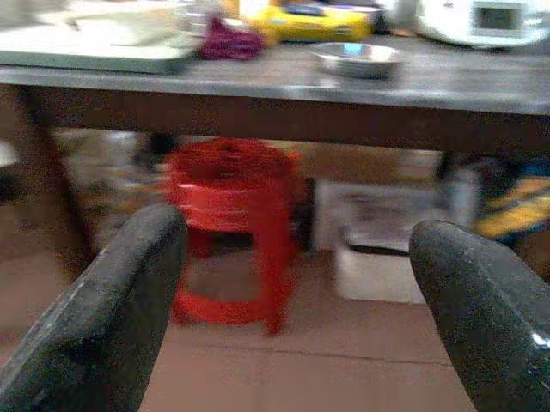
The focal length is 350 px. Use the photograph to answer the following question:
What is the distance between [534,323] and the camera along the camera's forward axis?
0.060 metres

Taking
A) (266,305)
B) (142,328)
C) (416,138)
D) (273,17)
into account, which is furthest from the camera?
(266,305)

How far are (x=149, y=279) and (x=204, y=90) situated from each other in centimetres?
49.3

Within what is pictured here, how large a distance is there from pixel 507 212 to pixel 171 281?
1.092 metres

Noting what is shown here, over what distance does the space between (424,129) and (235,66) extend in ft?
1.084

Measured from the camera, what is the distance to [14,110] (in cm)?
58.9

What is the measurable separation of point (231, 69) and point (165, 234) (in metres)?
0.561

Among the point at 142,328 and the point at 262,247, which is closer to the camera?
the point at 142,328

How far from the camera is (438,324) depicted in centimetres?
8.7

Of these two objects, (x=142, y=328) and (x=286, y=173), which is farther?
(x=286, y=173)

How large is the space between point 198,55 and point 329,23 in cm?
33.0

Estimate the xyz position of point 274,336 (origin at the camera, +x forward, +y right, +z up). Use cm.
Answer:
(103.0, -0.2, -38.5)

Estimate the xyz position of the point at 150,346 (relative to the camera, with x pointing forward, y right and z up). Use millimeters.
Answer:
(75, -27, -30)

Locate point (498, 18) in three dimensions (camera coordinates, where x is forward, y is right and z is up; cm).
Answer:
(78.0, 50.8, 43.0)

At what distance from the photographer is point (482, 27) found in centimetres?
78.4

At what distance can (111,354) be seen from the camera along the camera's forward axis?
0.060m

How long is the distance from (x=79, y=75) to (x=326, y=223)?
903 millimetres

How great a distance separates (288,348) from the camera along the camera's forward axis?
996 millimetres

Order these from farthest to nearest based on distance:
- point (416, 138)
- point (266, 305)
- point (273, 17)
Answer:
point (266, 305) → point (273, 17) → point (416, 138)

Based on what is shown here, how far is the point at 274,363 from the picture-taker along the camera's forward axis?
0.956 m

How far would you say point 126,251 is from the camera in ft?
0.239

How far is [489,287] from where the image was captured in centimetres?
6.9

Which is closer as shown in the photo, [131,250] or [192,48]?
[131,250]
